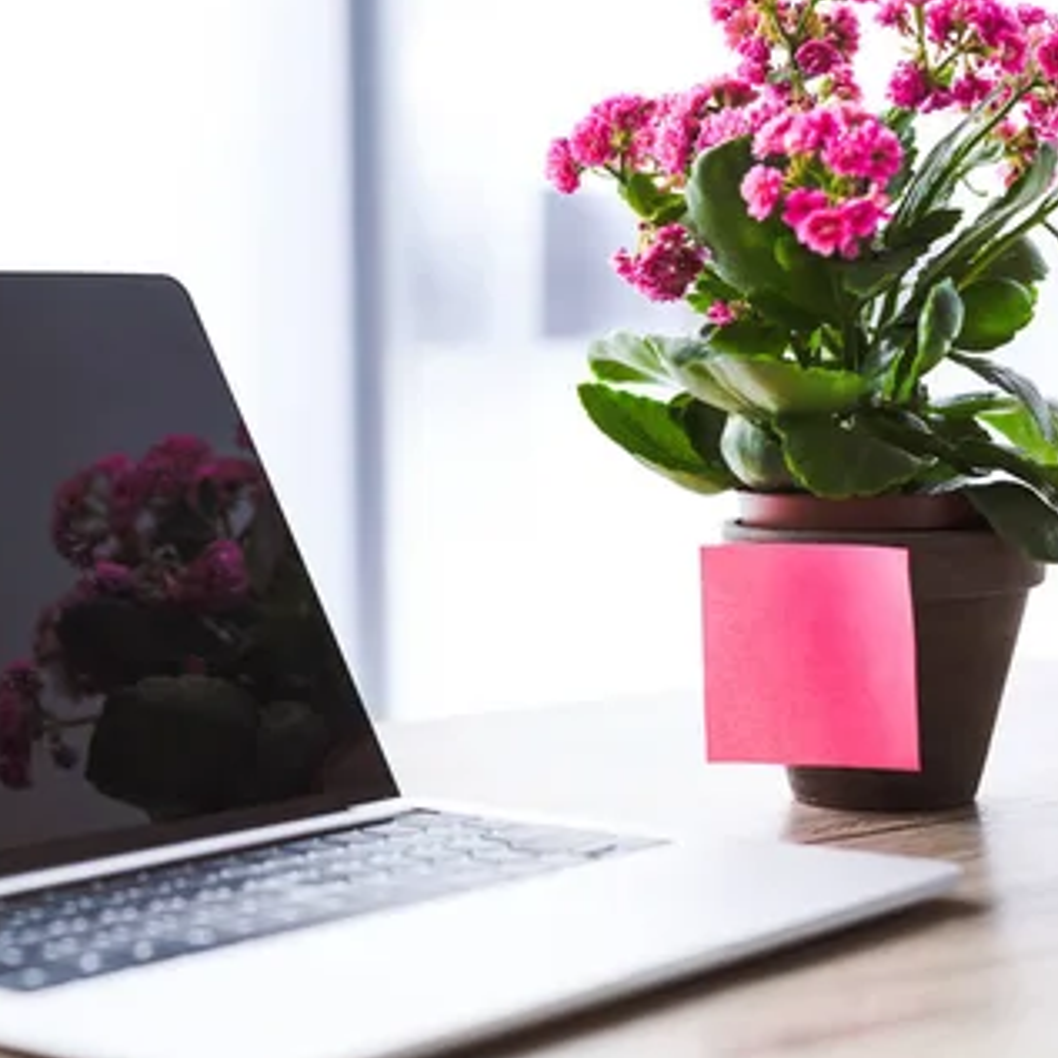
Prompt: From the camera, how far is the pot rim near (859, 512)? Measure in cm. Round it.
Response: 132 cm

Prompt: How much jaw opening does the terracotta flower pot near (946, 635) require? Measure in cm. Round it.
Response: 11 cm

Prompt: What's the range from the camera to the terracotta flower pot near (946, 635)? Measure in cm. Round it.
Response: 131 cm

